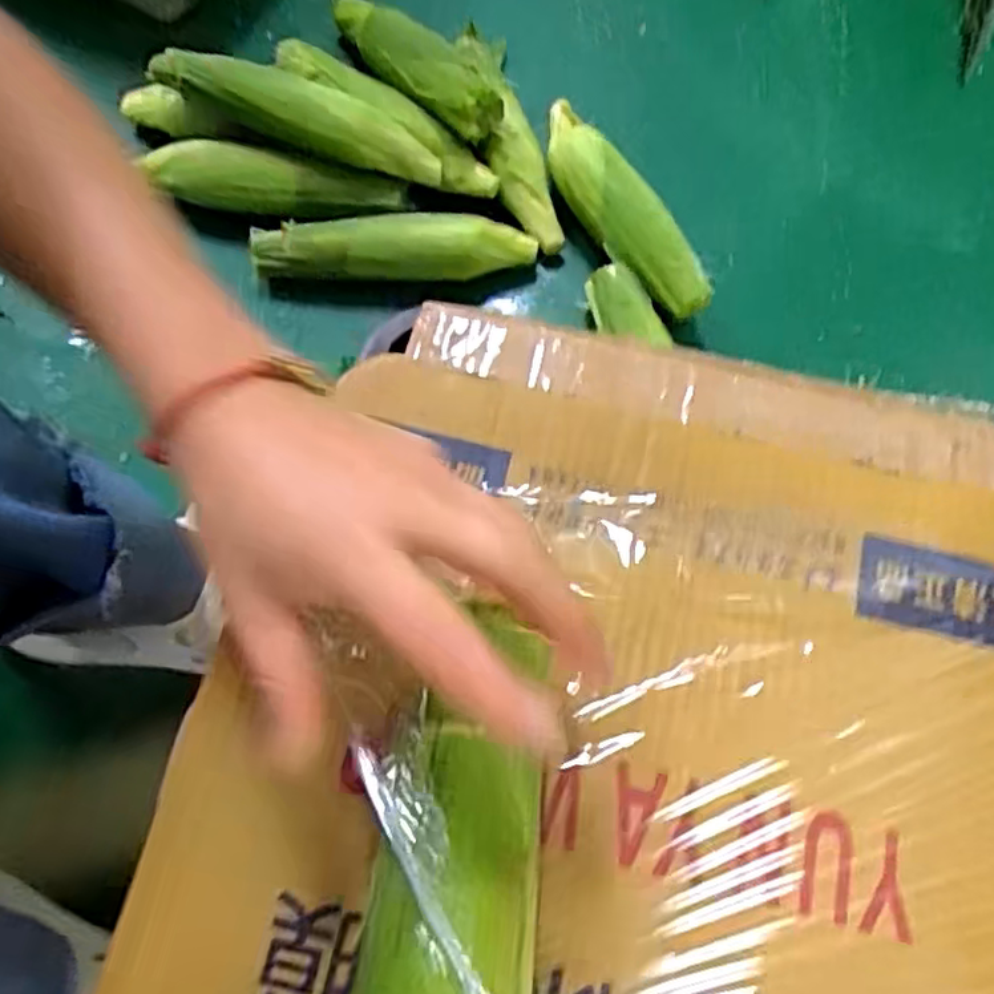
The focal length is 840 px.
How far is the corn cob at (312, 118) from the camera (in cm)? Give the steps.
Edge pixels: (153, 58), (441, 168)
True size ≈ 26.6 cm
Size in pixels = √((441 − 153)² + (168 − 58)²) = 308 px
Distance from the camera = focal length × true size ÷ size in pixels = 840 × 26.6 ÷ 308 = 72.5 cm
